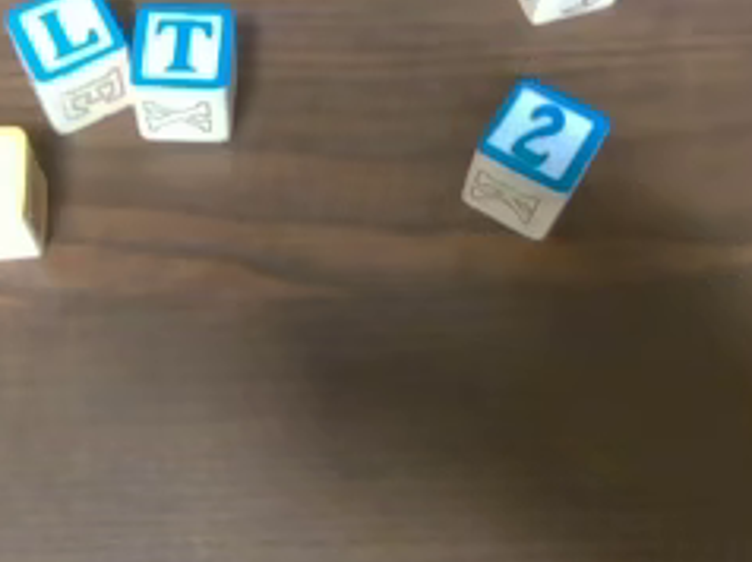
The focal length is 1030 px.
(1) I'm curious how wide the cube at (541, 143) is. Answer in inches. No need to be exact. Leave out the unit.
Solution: 1
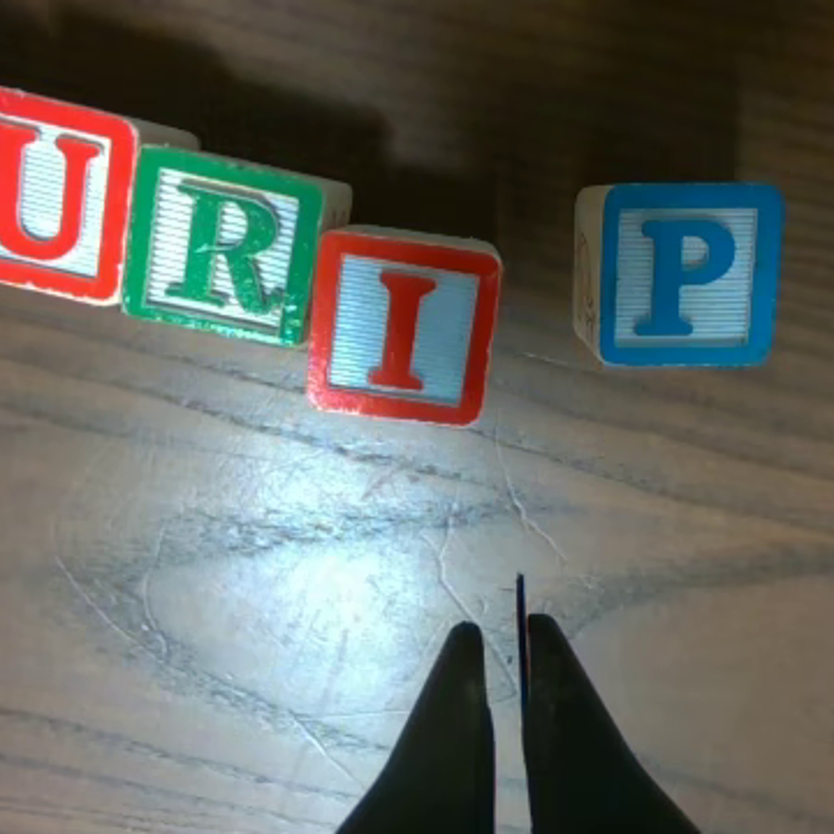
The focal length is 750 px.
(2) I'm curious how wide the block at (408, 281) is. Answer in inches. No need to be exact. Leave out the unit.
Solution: 1
